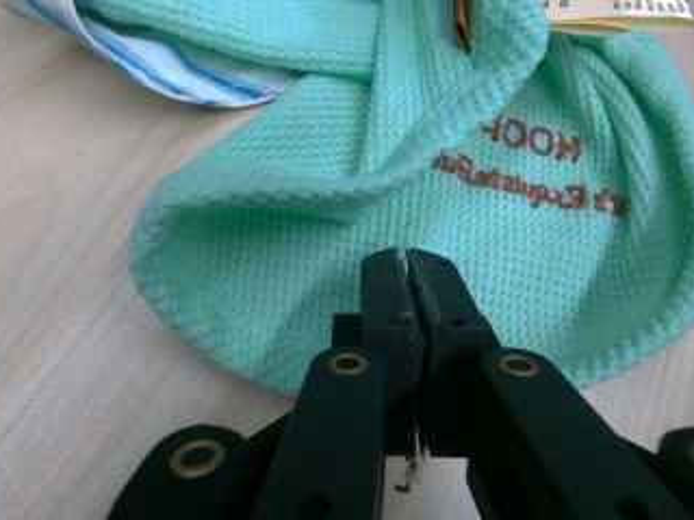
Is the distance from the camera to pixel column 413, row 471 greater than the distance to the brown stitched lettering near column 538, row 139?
No
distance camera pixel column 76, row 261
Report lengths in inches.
4.3
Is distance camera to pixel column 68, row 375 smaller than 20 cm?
Yes
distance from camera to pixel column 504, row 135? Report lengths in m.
0.129
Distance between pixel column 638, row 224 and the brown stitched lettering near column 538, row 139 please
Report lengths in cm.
3.5
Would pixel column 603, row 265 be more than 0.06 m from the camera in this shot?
Yes
